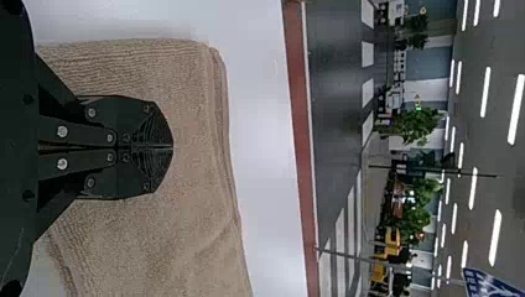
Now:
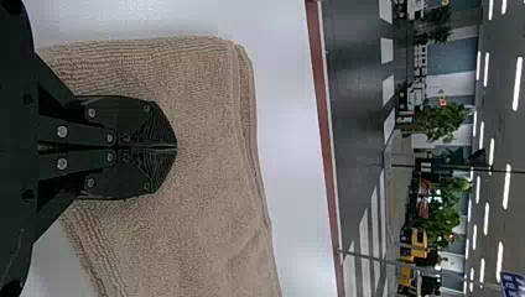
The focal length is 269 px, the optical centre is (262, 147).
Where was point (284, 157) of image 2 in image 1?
[248, 153]
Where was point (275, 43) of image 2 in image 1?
[242, 43]
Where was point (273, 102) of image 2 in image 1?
[238, 99]
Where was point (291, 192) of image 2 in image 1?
[255, 187]
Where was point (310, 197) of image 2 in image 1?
[275, 193]
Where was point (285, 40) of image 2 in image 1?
[253, 40]
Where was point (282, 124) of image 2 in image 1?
[248, 121]
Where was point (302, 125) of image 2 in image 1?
[269, 123]
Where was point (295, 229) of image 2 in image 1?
[258, 223]
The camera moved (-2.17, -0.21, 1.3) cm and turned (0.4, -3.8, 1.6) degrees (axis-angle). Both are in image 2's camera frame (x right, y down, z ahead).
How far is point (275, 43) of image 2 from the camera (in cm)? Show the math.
Same point in image 1: (242, 43)
Lens distortion: small
Without the rotation = (242, 43) rotated by (-0.4, 3.8, -1.6) degrees = (257, 46)
Shift in x = 257 - 275 = -18 px
Pixels from centre = 257 - 262 = -5 px
Depth = (focal length * move right - pixels from centre * move ahead) / shift = (269 * (-2.17) - (-5) * 1.3) / (-18) = (-583.73 - (-6.5)) / (-18) = -577.23 / (-18) = 32.1 cm
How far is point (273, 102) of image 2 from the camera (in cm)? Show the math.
Same point in image 1: (238, 99)
Lens distortion: small
Without the rotation = (238, 99) rotated by (-0.4, 3.8, -1.6) degrees = (255, 102)
Shift in x = 255 - 273 = -18 px
Pixels from centre = 255 - 262 = -7 px
Depth = (focal length * move right - pixels from centre * move ahead) / shift = (269 * (-2.17) - (-7) * 1.3) / (-18) = (-583.73 - (-9.1)) / (-18) = -574.63 / (-18) = 31.9 cm
